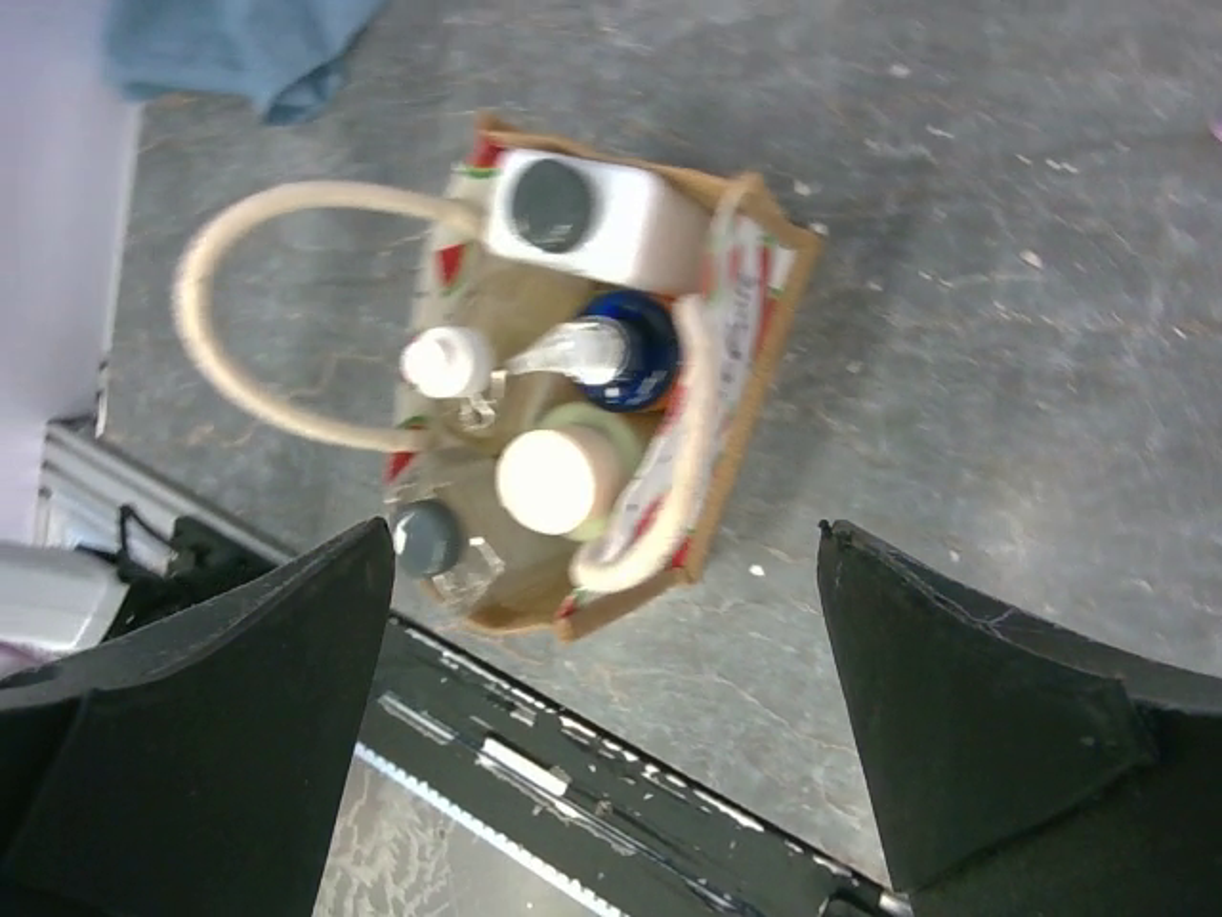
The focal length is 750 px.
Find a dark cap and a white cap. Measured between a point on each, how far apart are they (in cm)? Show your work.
Dark cap: pixel (554, 195), depth ≈ 28.9 cm
White cap: pixel (447, 362), depth ≈ 31.4 cm
Gap in the image plane ≈ 7.7 cm
Depth gap = 31.4 − 28.9 = 2.5 cm
Distance = √(gap in the image plane² + depth gap²) = √(7.7² + 2.5²) = 8.1 cm
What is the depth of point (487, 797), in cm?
55.7
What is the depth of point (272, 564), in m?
0.62
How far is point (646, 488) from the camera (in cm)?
32.9
